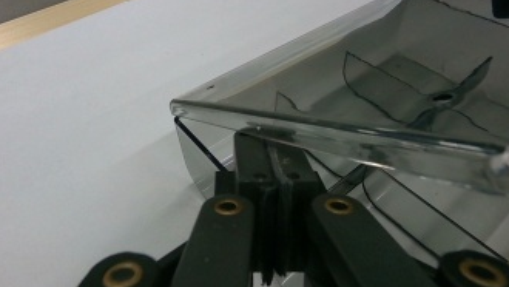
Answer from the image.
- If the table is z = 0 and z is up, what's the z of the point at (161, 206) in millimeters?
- 0 mm
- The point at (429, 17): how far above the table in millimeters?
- 36 mm
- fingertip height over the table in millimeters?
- 59 mm
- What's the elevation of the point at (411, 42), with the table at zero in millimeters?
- 15 mm
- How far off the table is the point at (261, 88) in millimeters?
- 35 mm
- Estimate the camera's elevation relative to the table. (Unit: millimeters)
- 147 mm
